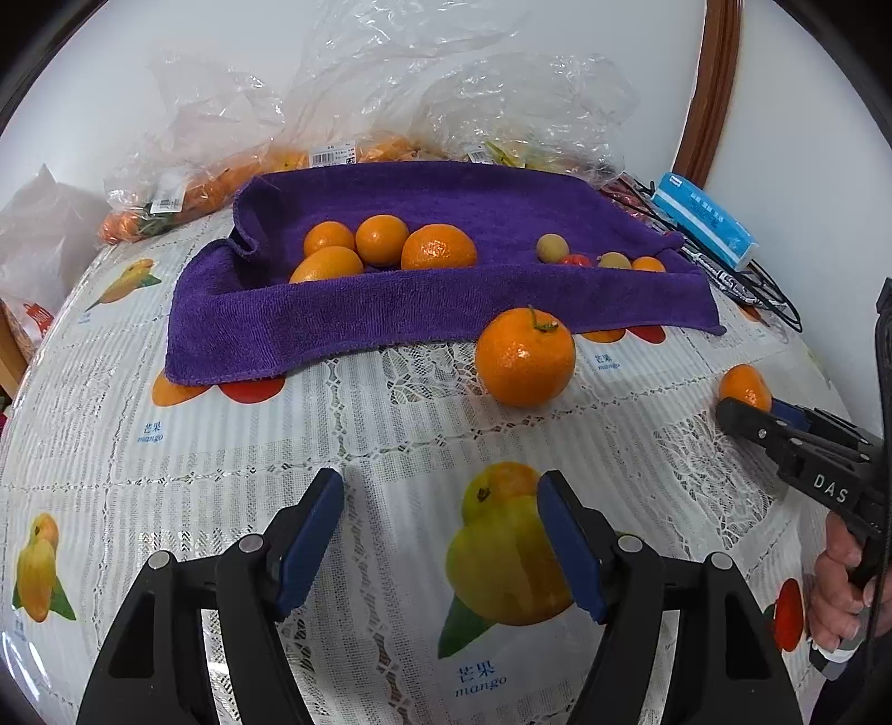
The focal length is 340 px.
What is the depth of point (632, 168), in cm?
48.4
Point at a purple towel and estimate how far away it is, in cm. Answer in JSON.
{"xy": [240, 323], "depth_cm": 12.9}
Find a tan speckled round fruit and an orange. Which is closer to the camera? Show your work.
Tan speckled round fruit: pixel (552, 247), depth: about 21.5 cm
Orange: pixel (524, 358), depth: about 12.9 cm
Comparison: 12.9 < 21.5
Answer: orange
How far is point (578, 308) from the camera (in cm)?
17.8
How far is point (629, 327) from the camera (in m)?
0.204
